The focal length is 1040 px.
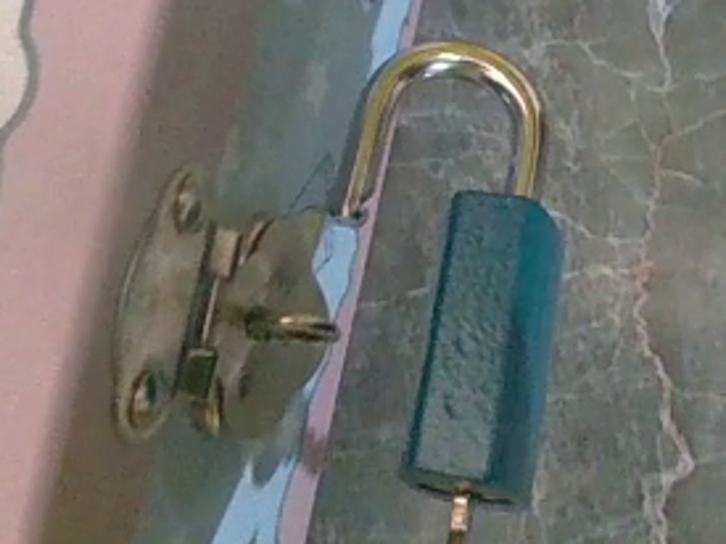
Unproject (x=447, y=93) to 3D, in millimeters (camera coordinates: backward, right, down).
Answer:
(-148, 12, -26)

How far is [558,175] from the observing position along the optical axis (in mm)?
142

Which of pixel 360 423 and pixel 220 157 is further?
pixel 360 423

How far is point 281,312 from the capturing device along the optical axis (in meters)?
0.10

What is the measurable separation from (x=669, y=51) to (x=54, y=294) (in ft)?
0.32

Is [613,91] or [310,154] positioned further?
[613,91]

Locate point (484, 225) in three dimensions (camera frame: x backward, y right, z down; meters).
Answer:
(-0.094, 0.011, -0.004)

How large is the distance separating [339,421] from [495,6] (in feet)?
0.21

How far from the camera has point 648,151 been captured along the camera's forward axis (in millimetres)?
139

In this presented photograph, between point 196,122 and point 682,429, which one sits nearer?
point 196,122

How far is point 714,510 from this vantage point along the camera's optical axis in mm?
131

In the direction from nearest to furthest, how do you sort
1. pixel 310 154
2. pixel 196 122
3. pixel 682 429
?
pixel 196 122 < pixel 310 154 < pixel 682 429

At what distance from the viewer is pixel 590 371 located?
0.14 m

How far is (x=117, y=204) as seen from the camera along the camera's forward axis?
0.256 feet

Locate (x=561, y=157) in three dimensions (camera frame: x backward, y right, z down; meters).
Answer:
(-0.142, 0.028, -0.016)

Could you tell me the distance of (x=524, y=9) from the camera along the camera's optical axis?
0.480 ft

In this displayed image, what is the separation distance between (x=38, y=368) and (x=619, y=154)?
0.296 ft

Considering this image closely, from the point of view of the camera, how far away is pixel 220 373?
0.320 ft

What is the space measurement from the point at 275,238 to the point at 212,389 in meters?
0.02

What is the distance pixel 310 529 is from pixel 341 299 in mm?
33

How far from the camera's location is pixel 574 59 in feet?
0.47

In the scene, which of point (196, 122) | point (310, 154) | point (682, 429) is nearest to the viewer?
point (196, 122)
